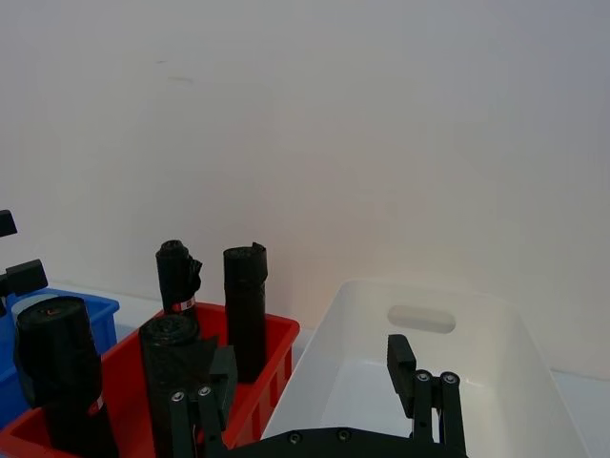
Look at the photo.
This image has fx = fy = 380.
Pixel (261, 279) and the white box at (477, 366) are 27.3cm apart.
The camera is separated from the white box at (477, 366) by 43.8cm.
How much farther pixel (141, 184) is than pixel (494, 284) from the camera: 10.7cm.
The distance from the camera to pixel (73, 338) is 28.5cm.
